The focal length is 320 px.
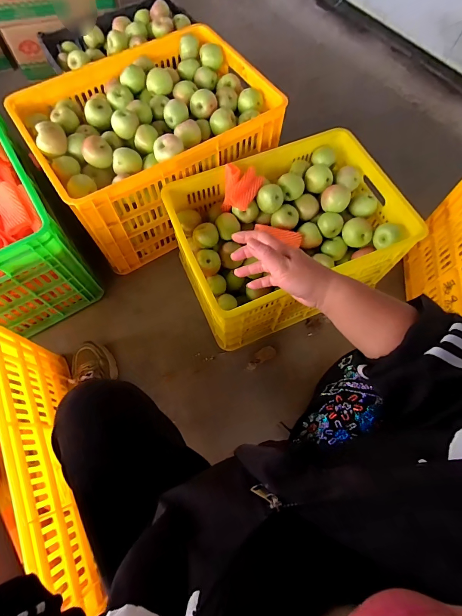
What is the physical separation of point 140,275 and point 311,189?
557 millimetres

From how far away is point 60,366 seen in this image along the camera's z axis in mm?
831

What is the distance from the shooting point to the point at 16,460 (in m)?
0.502

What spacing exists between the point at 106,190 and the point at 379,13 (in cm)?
135.0

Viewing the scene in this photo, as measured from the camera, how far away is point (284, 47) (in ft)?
4.293

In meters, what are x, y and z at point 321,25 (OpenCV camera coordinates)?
(0.385, -1.206, 1.345)

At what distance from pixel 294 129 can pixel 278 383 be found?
1183 mm

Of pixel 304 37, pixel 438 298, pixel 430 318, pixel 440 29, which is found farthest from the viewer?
pixel 304 37

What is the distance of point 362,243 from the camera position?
779mm

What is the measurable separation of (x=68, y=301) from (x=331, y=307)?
76.0 cm

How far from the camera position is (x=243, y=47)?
141.3 cm

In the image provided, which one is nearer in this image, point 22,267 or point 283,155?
point 22,267

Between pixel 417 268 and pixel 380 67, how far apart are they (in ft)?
3.271

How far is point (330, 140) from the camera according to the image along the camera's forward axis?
82.7cm

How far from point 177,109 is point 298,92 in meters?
0.839

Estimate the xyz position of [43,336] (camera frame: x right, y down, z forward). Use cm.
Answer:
(-54.0, 8.2, 90.9)

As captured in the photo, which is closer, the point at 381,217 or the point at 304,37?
the point at 381,217

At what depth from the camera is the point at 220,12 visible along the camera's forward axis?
164.4 cm

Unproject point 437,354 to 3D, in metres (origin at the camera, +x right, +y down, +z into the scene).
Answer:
(0.216, 0.048, 0.330)

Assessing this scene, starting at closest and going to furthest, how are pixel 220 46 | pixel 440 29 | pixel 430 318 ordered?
pixel 430 318 < pixel 220 46 < pixel 440 29

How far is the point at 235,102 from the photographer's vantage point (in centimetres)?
83.7

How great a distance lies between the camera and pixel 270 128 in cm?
82.1
